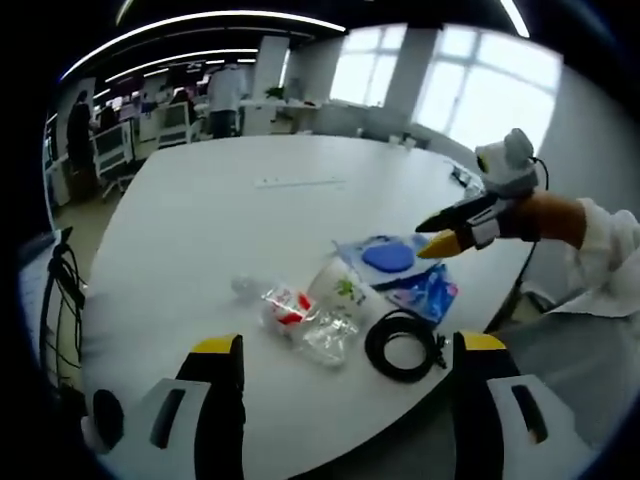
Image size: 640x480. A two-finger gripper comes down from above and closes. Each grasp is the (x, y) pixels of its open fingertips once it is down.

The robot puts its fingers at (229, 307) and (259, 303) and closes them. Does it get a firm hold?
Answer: No

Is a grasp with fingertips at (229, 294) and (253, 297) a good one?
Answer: Yes

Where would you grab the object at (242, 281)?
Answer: [[227, 296], [255, 290]]

